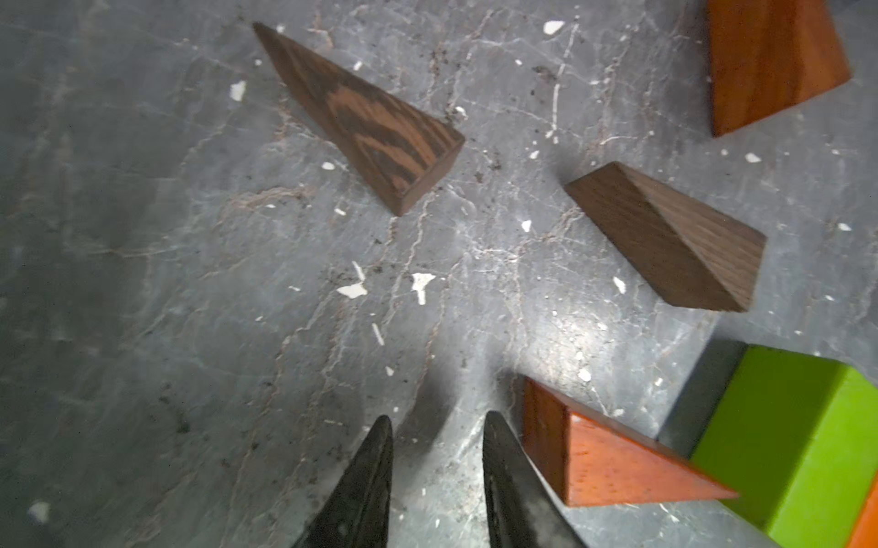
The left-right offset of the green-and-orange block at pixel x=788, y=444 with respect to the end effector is 11.7cm right.
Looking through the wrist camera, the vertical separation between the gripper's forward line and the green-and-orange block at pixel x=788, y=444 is 0.9cm down.
